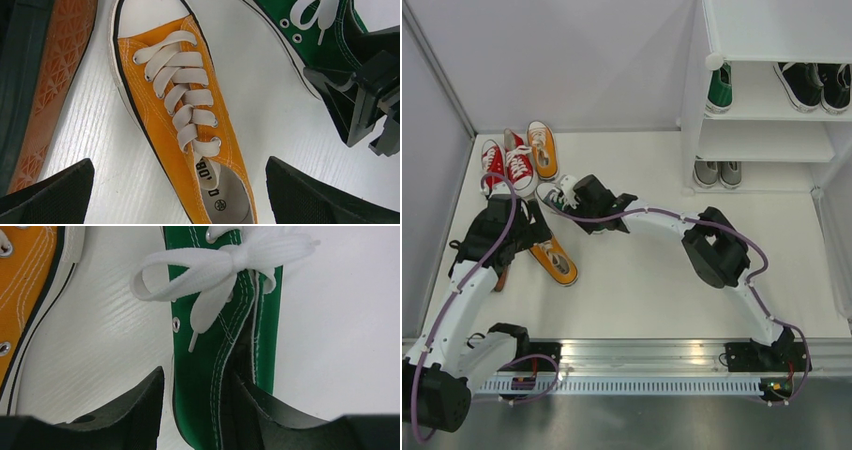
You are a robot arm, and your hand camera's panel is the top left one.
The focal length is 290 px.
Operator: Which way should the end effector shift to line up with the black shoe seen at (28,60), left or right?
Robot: left
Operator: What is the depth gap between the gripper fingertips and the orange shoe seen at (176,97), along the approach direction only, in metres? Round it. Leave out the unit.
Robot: 0.08
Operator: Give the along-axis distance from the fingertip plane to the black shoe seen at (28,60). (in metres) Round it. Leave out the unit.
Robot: 0.07
